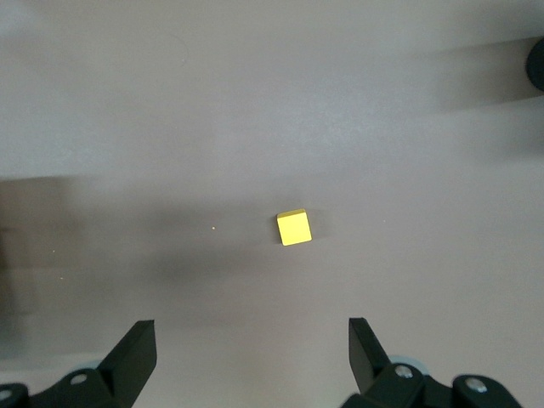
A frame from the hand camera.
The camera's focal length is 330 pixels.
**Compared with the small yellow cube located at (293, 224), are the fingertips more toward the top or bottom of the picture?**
bottom

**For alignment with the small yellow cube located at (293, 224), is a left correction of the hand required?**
no

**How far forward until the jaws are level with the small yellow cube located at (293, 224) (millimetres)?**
about 388 millimetres

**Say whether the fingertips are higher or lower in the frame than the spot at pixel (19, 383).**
higher

